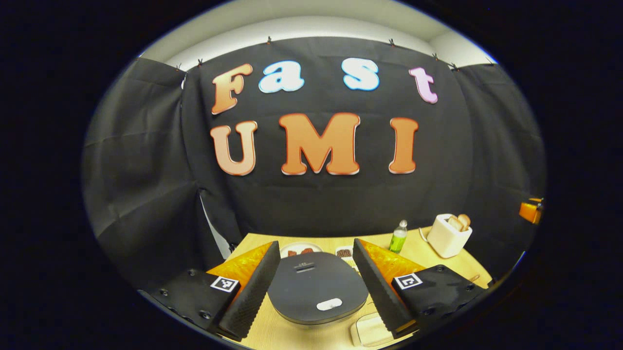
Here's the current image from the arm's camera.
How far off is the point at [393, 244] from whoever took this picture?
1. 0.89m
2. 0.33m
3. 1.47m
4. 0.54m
4.
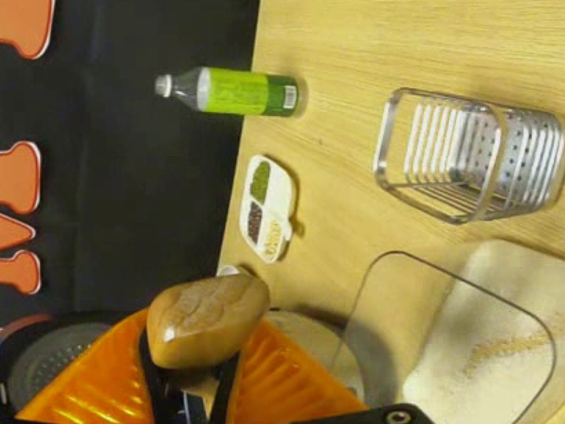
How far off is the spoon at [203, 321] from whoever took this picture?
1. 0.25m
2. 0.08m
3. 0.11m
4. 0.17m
3.
